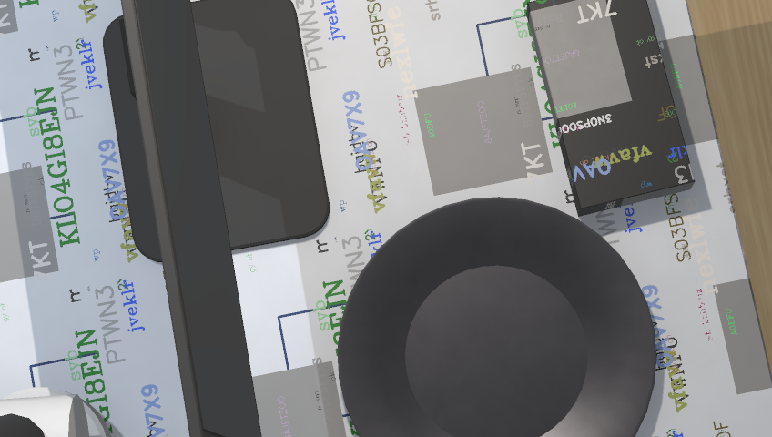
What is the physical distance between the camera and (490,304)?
1.690 metres

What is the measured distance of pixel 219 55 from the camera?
1.728 meters

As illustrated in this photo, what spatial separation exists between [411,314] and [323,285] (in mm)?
80

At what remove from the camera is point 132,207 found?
1.711 meters

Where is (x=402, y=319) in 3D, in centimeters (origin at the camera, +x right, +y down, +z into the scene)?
(1.4, 8.5, 168.9)

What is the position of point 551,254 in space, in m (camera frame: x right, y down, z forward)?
(0.139, 0.030, 1.687)

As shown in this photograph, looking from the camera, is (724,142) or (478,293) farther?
(724,142)

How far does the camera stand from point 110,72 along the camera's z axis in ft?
5.675

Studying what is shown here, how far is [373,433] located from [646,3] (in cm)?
42.7

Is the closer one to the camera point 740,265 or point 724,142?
point 740,265

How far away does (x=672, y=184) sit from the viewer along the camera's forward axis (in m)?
1.661

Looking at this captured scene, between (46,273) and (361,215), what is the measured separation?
27.4 cm

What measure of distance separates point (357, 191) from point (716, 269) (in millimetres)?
311

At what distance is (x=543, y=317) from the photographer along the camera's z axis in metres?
1.686

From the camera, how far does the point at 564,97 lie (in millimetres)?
1676

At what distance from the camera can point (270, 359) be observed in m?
1.695

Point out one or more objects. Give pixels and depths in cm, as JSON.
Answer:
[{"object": "plate", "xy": [496, 329], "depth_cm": 168.6}]

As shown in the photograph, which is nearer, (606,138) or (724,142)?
(606,138)
